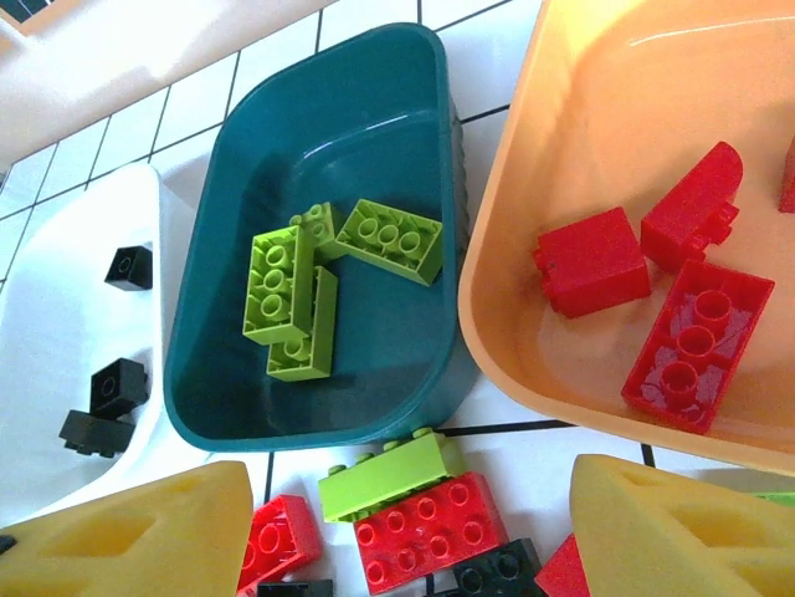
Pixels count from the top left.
The lime green brick at pixel x=399, y=241 and the teal bin at pixel x=357, y=123: which one is closer to the gripper's fingertips?
the lime green brick
The teal bin at pixel x=357, y=123 is fixed in place; which horizontal direction should the orange bin at pixel x=634, y=86 be shifted to reach it?
left
To back the gripper away from the red lego at pixel x=589, y=260 along the image's horizontal axis, should it move left or right?
left
Answer down or up: on screen, which way is the red lego at pixel x=589, y=260 from the teal bin at pixel x=357, y=123?
down
The red lego at pixel x=589, y=260 doesn't move, so does the teal bin at pixel x=357, y=123 have to travel farther from the camera or closer to the camera to get to it?
closer
